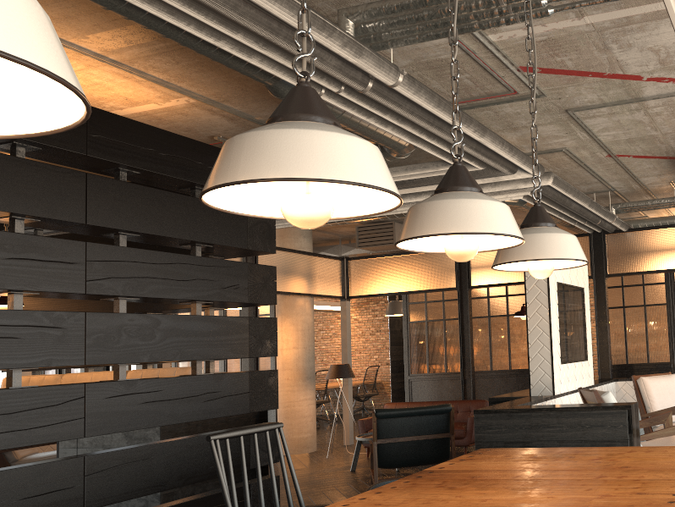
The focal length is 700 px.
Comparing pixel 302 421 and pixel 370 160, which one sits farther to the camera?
pixel 302 421

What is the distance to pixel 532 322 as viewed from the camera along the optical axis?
608 centimetres

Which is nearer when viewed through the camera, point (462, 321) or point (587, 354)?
point (587, 354)

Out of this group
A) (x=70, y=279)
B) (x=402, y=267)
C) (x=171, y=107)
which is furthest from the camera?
(x=402, y=267)

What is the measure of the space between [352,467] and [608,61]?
17.8 feet

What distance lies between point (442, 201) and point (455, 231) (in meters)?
0.10

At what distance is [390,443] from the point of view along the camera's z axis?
253 inches

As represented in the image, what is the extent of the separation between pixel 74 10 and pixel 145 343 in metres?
1.84

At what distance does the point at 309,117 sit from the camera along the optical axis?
139 cm

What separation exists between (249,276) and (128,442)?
1385 millimetres

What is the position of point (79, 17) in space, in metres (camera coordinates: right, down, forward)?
(-1.27, -1.22, 4.35)

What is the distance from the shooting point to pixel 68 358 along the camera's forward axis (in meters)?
4.36

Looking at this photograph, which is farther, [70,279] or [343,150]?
[70,279]

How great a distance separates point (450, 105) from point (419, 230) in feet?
8.88

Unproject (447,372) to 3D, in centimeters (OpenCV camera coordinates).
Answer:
(163, 185, 1098)

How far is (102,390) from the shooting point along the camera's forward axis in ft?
14.7

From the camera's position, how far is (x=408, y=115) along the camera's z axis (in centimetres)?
442

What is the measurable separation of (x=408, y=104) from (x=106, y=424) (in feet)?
8.07

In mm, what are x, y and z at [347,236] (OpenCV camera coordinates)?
(159, -259, 11316)

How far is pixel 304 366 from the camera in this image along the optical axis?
10267 millimetres

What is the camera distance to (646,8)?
365 cm

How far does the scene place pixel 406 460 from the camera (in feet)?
21.1

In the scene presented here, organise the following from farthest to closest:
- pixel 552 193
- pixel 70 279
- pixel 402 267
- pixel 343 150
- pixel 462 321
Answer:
pixel 402 267
pixel 462 321
pixel 552 193
pixel 70 279
pixel 343 150
